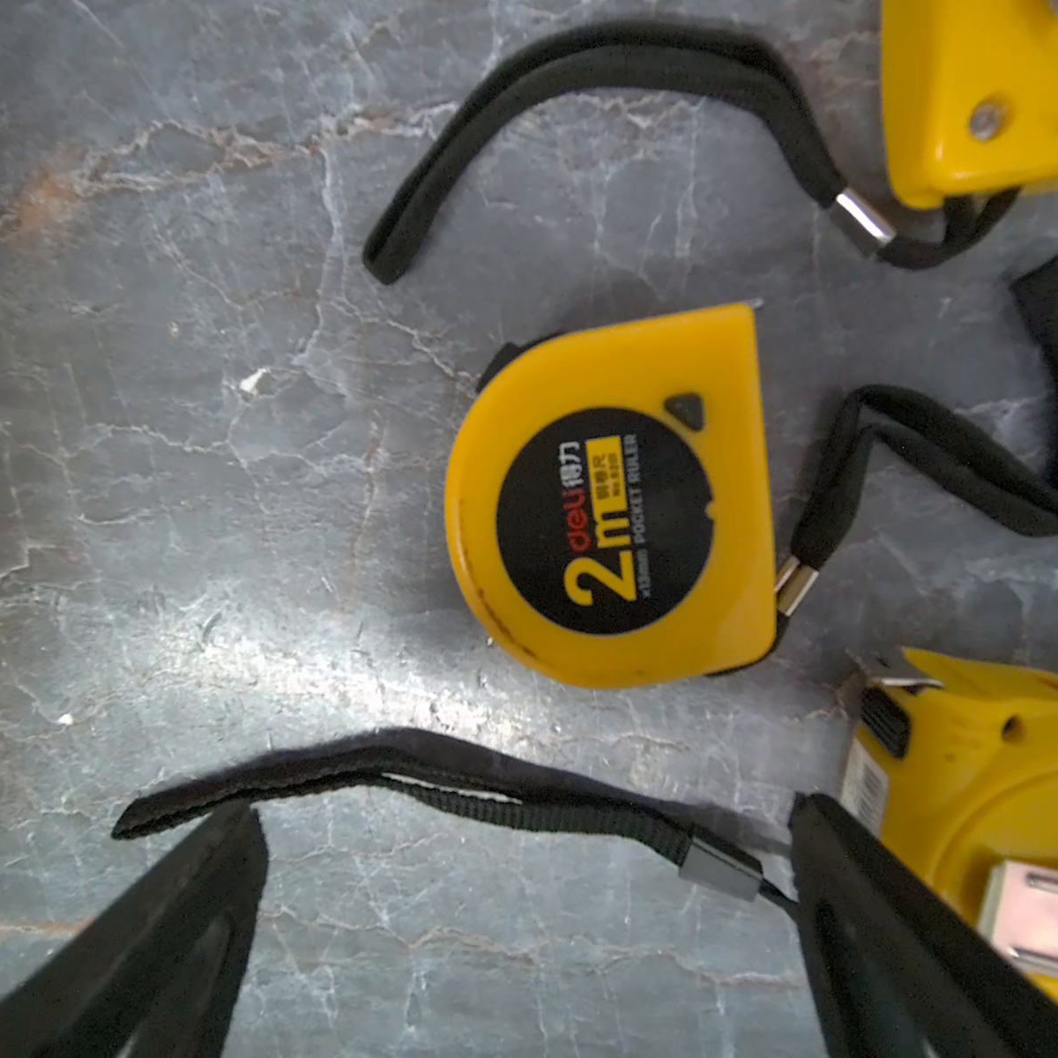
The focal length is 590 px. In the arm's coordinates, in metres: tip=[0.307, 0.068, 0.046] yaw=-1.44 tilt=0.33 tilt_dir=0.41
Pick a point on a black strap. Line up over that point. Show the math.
Black strap: pixel (665, 56)
Where the gripper would land: (541, 727)
Offset right in the picture ≈ 0.020 m
Offset up in the picture ≈ 0.124 m
Picture right, in the arm's axes = (cos(yaw), sin(yaw)) = (cos(-1.44), sin(-1.44)) = (0.130, -0.991)
Picture up, in the arm's axes = (-sin(yaw), cos(yaw)) = (0.991, 0.130)
Move = offset right × picture right + offset up × picture up = 0.020 × (0.130, -0.991) + 0.124 × (0.991, 0.130) = (0.125, -0.004) m
Goal = tip + move = (0.307, 0.068) + (0.125, -0.004) = (0.432, 0.064) m
Distance to move = √(0.125² + (-0.004)²) = 0.125 m
Lined up already (within 0.02 m)? 0.125 ≥ 0.02, so no
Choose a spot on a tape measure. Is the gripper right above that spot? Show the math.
Tape measure: pixel (1040, 791)
Where the gripper would land: (541, 727)
Offset right in the picture ≈ 0.084 m
Offset up in the picture ≈ 0.008 m (as if seen from straight overhead; perspective puts the point's pixel below the landing spot)
Picture right, in the arm's axes = (cos(yaw), sin(yaw)) = (cos(-1.44), sin(-1.44)) = (0.130, -0.991)
Picture up, in the arm's axes = (-sin(yaw), cos(yaw)) = (0.991, 0.130)
Move = offset right × picture right + offset up × picture up = 0.084 × (0.130, -0.991) + 0.008 × (0.991, 0.130) = (0.019, -0.082) m
Goal = tip + move = (0.307, 0.068) + (0.019, -0.082) = (0.326, -0.014) m
Distance to move = √(0.019² + (-0.082)²) = 0.084 m
Lined up (within 0.02 m)? 0.084 ≥ 0.02, so no
